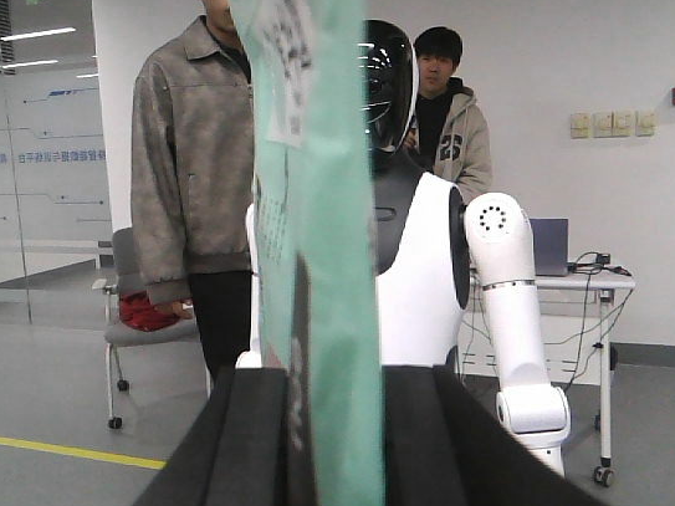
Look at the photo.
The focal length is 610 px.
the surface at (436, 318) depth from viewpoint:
101 cm.
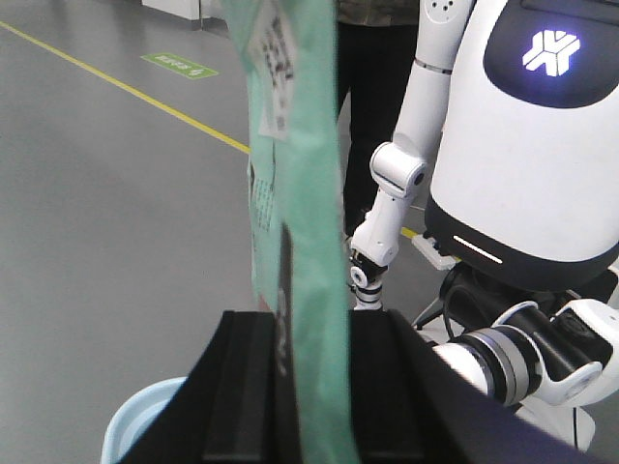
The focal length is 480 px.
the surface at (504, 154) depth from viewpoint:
61 cm.
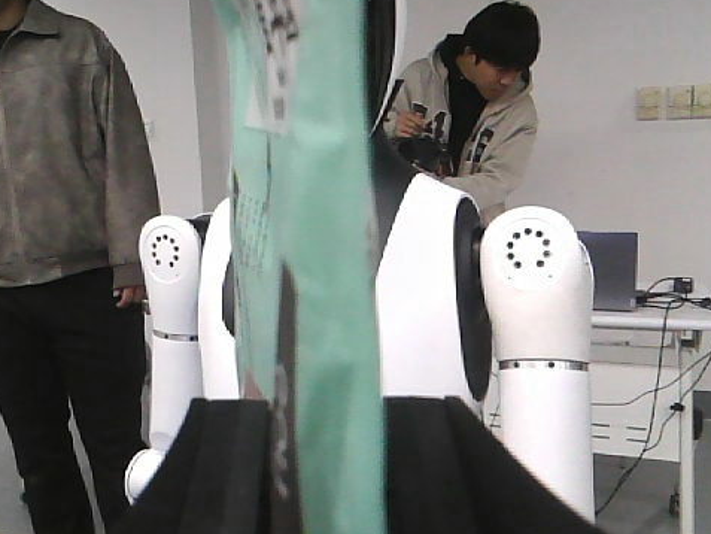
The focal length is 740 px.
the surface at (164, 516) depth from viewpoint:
8 cm.
